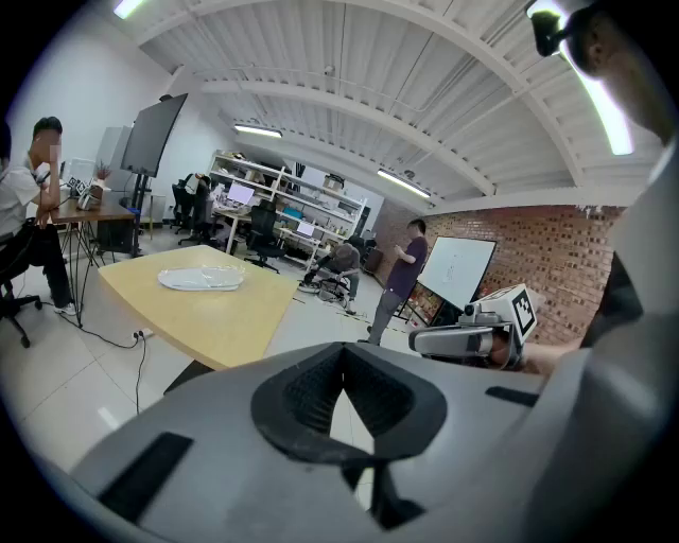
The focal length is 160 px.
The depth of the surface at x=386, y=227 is 5.54 m.
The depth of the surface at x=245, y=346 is 0.32 m.
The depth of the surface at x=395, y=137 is 2.17 m.
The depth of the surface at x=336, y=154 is 3.22 m.
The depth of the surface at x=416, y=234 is 1.65 m.
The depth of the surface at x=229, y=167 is 3.37 m.
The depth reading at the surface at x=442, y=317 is 1.90 m.
